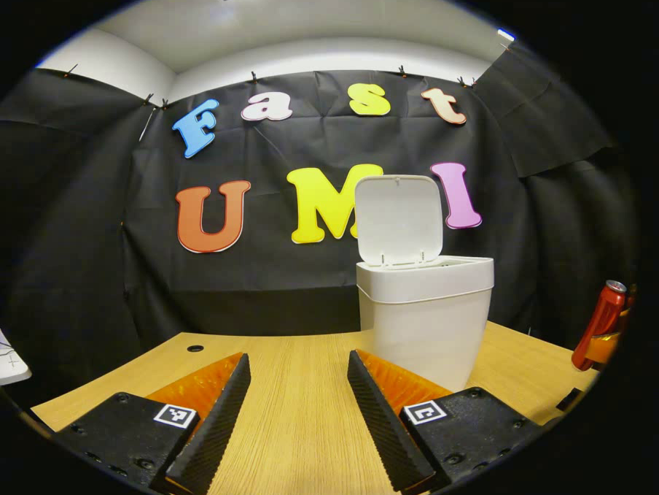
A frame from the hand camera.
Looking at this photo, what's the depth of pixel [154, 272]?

60.7 centimeters

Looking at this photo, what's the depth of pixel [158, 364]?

36.5 centimeters

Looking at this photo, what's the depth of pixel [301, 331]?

65.1 centimeters

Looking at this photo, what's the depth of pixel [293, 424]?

25.0 centimeters

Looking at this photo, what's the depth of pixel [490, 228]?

74.9 centimeters

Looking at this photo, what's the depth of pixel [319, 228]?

70.2 centimeters

